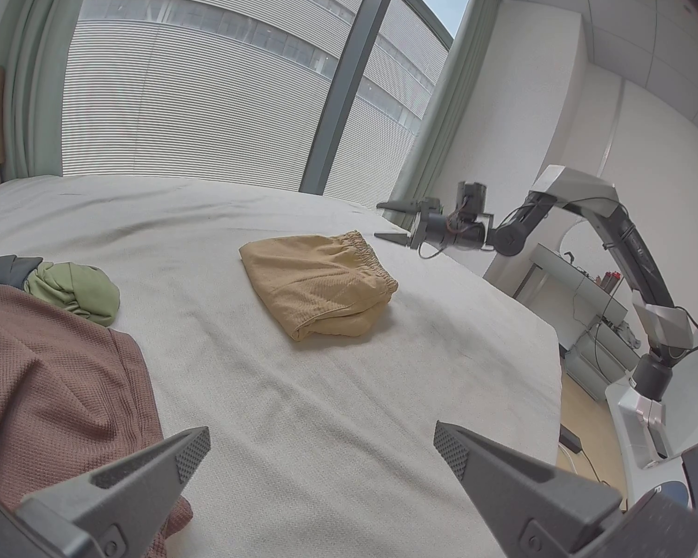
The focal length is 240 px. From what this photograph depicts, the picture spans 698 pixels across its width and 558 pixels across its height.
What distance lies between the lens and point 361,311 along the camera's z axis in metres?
0.368

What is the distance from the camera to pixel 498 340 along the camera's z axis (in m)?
0.545

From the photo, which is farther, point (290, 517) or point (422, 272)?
point (422, 272)

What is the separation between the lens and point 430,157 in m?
1.851

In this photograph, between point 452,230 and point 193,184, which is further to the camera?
point 193,184

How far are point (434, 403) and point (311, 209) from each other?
2.965 ft

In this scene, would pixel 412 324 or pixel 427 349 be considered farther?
pixel 412 324

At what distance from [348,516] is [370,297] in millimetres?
295

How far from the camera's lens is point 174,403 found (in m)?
0.162

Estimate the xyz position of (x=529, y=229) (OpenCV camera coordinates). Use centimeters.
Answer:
(30.8, -9.0, 36.4)

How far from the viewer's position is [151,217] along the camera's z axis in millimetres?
436

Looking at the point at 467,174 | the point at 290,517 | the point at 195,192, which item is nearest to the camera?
the point at 290,517

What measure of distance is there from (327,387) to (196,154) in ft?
4.168

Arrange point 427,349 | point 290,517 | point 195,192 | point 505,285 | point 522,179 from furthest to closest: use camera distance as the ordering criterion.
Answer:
point 505,285 → point 522,179 → point 195,192 → point 427,349 → point 290,517

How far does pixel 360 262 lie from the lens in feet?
1.456

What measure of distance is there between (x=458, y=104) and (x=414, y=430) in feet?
7.763

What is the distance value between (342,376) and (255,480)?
157 millimetres

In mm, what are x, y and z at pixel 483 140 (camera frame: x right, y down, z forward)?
(1147, -1175, 1789)

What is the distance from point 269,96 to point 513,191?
1.840m

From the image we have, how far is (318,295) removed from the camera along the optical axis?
33.7 cm

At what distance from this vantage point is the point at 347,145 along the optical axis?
1.483 meters

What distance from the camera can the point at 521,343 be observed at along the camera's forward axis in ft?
1.965

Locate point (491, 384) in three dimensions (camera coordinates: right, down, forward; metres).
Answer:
(0.259, 0.179, 0.374)
